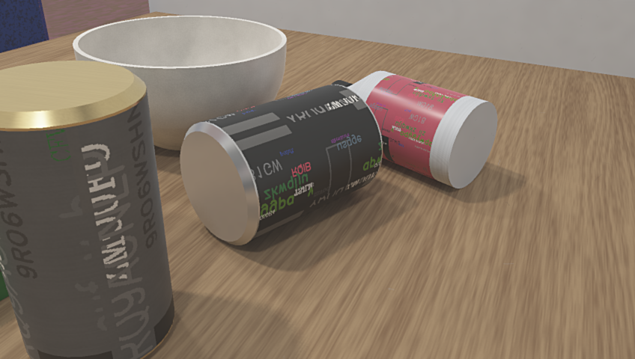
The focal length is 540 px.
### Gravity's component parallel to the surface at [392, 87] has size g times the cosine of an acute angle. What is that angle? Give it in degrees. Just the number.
65

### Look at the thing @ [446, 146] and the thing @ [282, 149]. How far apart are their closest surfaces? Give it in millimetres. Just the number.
31

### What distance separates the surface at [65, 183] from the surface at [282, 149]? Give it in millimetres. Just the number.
130

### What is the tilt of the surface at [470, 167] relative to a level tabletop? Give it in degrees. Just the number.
90

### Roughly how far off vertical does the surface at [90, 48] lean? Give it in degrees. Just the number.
3

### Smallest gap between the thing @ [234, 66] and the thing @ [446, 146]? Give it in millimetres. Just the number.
37

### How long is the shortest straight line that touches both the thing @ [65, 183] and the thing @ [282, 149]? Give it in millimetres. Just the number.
48

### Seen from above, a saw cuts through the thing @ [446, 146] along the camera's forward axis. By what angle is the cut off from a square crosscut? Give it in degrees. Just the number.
44

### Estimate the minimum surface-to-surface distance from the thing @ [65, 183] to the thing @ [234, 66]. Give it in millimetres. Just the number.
121

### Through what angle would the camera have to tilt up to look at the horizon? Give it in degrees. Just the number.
29

